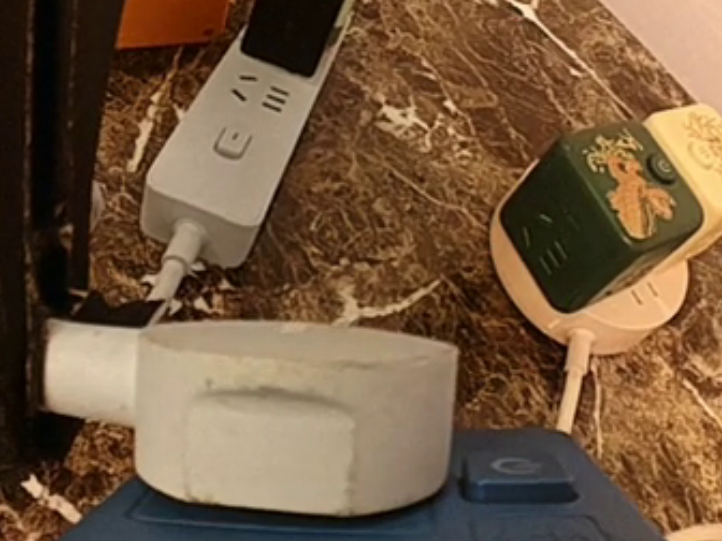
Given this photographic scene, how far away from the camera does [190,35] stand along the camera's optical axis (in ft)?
1.141

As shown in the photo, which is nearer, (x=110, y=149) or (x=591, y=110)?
(x=110, y=149)

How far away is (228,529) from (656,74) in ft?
1.652

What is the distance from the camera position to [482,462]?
0.083 metres

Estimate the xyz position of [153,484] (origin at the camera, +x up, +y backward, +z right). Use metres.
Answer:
(-0.022, -0.070, -0.021)

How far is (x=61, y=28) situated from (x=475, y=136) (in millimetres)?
322

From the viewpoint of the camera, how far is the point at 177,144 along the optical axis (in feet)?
0.921

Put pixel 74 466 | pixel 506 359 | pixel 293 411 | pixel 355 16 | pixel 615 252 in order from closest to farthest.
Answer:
1. pixel 293 411
2. pixel 74 466
3. pixel 615 252
4. pixel 506 359
5. pixel 355 16

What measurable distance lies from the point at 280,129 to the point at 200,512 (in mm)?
248

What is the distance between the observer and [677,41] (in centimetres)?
51.0

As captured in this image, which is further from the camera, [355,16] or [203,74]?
[355,16]

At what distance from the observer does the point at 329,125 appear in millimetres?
356

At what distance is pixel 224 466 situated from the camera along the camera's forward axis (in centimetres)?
6.8

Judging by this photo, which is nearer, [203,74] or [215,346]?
[215,346]

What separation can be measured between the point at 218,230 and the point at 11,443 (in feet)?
0.657

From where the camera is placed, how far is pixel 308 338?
7.6cm

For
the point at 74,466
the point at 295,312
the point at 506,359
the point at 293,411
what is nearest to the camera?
the point at 293,411

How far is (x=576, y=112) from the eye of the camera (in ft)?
1.399

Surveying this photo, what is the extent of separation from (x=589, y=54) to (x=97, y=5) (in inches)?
17.20

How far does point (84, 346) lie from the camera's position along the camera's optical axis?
0.082 metres

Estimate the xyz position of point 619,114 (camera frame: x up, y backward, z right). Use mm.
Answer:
(99, -441, 164)

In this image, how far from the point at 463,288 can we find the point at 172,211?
0.442 ft

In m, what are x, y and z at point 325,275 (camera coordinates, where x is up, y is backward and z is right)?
(-0.002, -0.312, -0.015)
